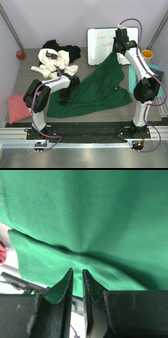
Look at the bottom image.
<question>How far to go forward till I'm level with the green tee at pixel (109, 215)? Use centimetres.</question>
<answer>0.7 cm</answer>
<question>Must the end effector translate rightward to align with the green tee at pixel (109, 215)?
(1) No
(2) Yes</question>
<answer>(2)</answer>
